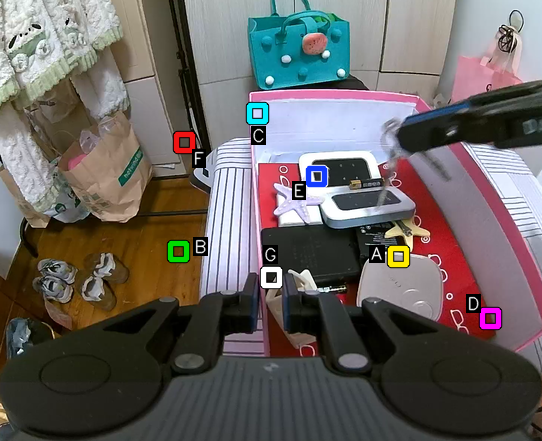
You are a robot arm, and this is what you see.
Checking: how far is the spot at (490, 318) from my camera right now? approximately 18.9 cm
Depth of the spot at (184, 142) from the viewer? approximately 126.9 cm
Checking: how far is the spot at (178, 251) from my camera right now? approximately 108.0 cm
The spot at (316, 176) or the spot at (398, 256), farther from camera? the spot at (316, 176)
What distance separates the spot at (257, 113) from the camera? approximately 30.1 cm
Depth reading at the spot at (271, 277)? approximately 24.1 cm
